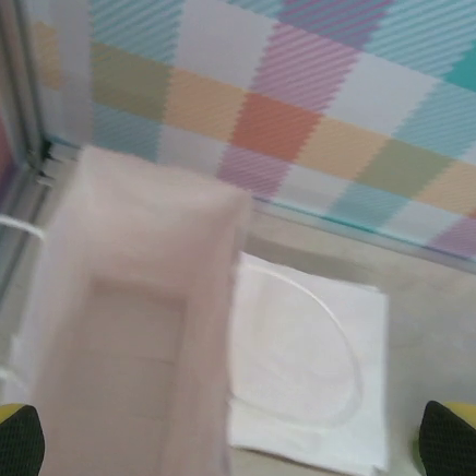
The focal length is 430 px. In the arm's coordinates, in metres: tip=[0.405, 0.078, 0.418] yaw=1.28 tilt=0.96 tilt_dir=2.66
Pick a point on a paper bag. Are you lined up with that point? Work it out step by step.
Paper bag: pixel (118, 359)
Spot straight below the gripper: (124, 473)
Offset right in the image ≈ -0.018 m
Offset up in the image ≈ 0.116 m
Image right, in the arm's axes = (cos(yaw), sin(yaw)) = (cos(1.28), sin(1.28)) = (0.287, 0.958)
Image up, in the arm's axes = (-sin(yaw), cos(yaw)) = (-0.958, 0.287)
Move = offset right * image right + offset up * image up = -0.018 * (0.287, 0.958) + 0.116 * (-0.958, 0.287) = (-0.116, 0.016) m
Goal = tip + move = (0.405, 0.078) + (-0.116, 0.016) = (0.289, 0.094) m
Length of the move = sqrt((-0.116)^2 + 0.016^2) = 0.117 m
Lined up (within 0.02 m)? 0.117 >= 0.02, so no
